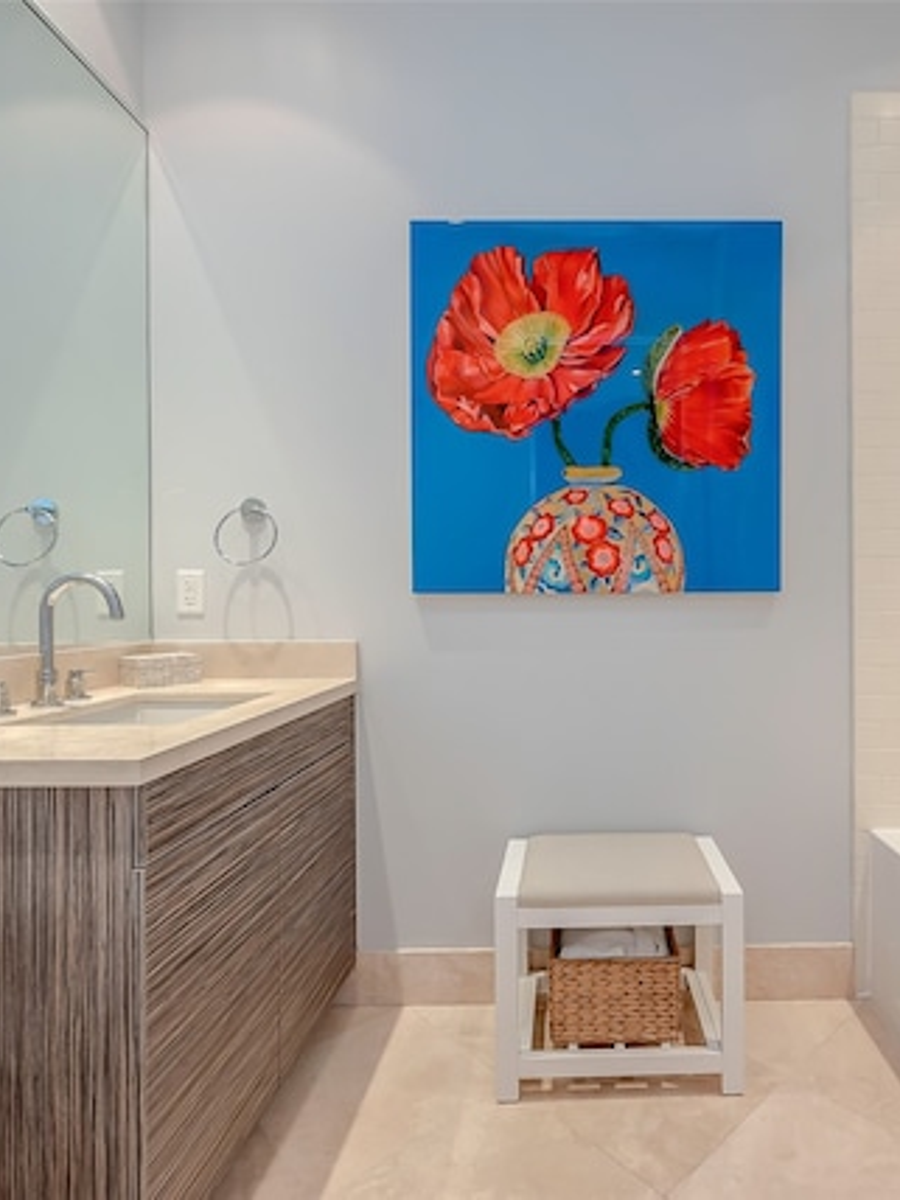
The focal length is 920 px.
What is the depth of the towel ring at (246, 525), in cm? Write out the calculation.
Edge pixels: (246, 497), (245, 567)
Physical size ≈ 17.9 cm
Size in pixels = √((246 - 245)² + (567 - 497)²) = 70 px
Depth = focal length × physical size / size in pixels = 920 × 17.9 / 70 = 235.3 cm
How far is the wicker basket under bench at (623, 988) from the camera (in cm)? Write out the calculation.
Edge pixels: (547, 987), (684, 987)
Physical size ≈ 29.6 cm
Size in pixels = 684 - 547 = 137 px
Depth = focal length × physical size / size in pixels = 920 × 29.6 / 137 = 198.8 cm
